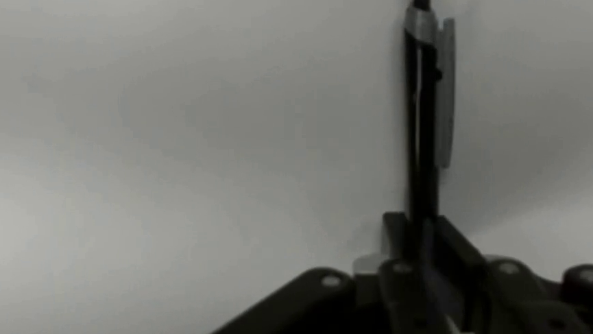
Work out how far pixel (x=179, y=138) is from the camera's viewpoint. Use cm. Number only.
17.2

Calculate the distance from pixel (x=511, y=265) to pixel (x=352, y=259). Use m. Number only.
0.070

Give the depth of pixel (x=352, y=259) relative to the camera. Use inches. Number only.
7.3

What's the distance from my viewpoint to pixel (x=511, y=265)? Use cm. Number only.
12.6

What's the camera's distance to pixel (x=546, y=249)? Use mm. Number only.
180

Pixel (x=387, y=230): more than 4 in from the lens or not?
Yes.

